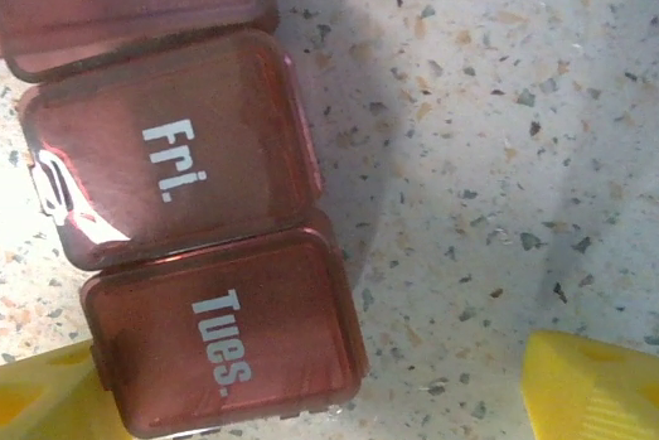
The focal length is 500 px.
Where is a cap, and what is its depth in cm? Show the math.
Position in the image: (236, 332)
Endpoints: (100, 373), (352, 301)
Size in the image = √((352 − 100)² + (373 − 301)²) = 262 px
Actual size ≈ 4.1 cm
Depth = focal length × actual size / size in the image = 500 × 4.1 / 262 = 7.8 cm
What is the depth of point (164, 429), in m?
0.078
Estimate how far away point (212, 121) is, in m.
0.069
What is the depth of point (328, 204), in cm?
9.3
